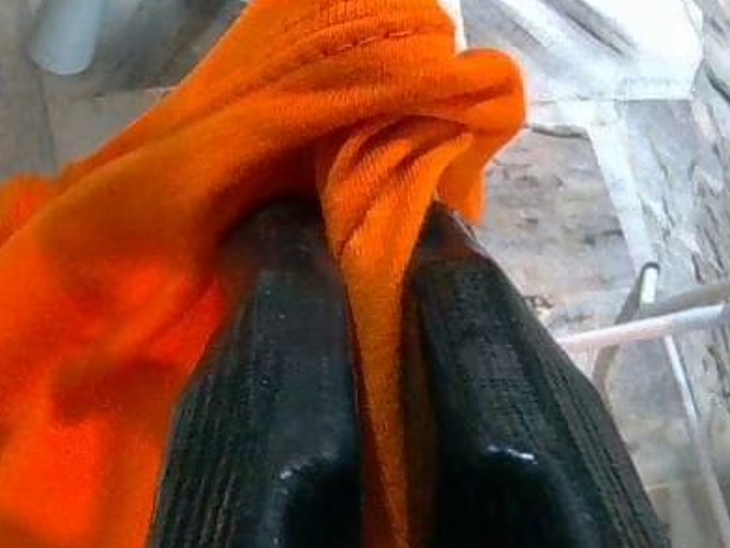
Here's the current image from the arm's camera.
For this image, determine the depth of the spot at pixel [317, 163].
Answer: 8.0 cm, roughly.
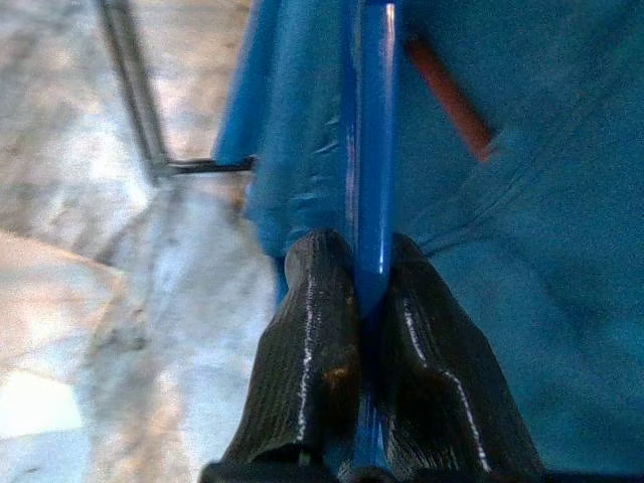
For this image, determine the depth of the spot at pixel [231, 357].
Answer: 75.6 cm, roughly.
